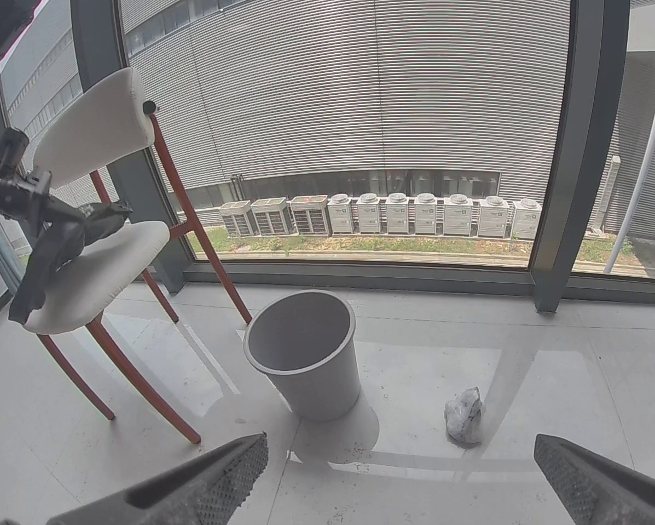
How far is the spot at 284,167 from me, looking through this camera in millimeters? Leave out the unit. 939
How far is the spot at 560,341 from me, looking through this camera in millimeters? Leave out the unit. 610
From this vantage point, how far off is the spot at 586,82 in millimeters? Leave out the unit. 419
